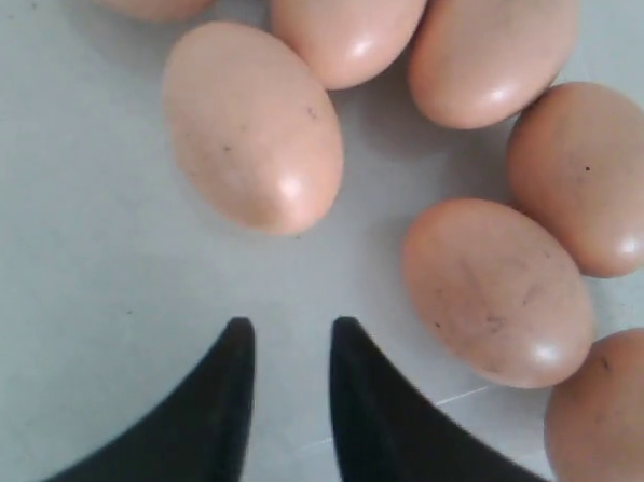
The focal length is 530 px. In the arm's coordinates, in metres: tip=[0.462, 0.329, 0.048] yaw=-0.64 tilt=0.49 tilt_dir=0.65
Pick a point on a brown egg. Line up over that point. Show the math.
Brown egg: at (496, 37)
Where the gripper would land: (271, 334)
Gap right in the picture ≈ 0.051 m
Gap up in the picture ≈ 0.079 m
Picture right, in the arm's axes = (cos(yaw), sin(yaw)) = (cos(-0.64), sin(-0.64)) = (0.802, -0.597)
Picture up, in the arm's axes = (-sin(yaw), cos(yaw)) = (0.597, 0.802)
Move = gap right * picture right + gap up * picture up = 0.051 * (0.802, -0.597) + 0.079 * (0.597, 0.802) = (0.088, 0.033) m
New position = tip + move = (0.462, 0.329) + (0.088, 0.033) = (0.550, 0.362) m
Distance to move = sqrt(0.088^2 + 0.033^2) = 0.094 m
Lined up before the move (within 0.02 m)? 0.094 >= 0.02, so no
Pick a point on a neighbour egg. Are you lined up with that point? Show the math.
Neighbour egg: at (254, 123)
Where the gripper would land: (271, 334)
Gap right in the picture ≈ -0.010 m
Gap up in the picture ≈ 0.052 m
Picture right, in the arm's axes = (cos(yaw), sin(yaw)) = (cos(-0.64), sin(-0.64)) = (0.802, -0.597)
Picture up, in the arm's axes = (-sin(yaw), cos(yaw)) = (0.597, 0.802)
Move = gap right * picture right + gap up * picture up = -0.010 * (0.802, -0.597) + 0.052 * (0.597, 0.802) = (0.023, 0.048) m
New position = tip + move = (0.462, 0.329) + (0.023, 0.048) = (0.485, 0.377) m
Distance to move = sqrt(0.023^2 + 0.048^2) = 0.053 m
Lined up (within 0.02 m)? 0.053 >= 0.02, so no
